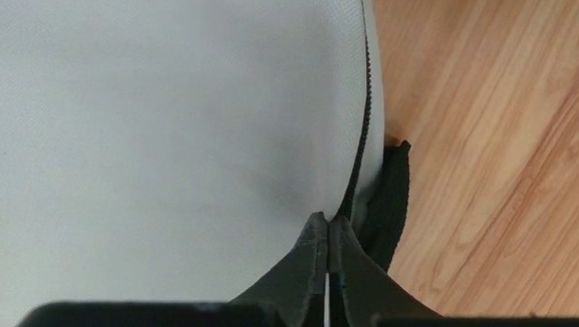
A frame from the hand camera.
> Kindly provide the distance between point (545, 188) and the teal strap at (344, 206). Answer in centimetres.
not in frame
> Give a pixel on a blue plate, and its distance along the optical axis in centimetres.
not in this picture
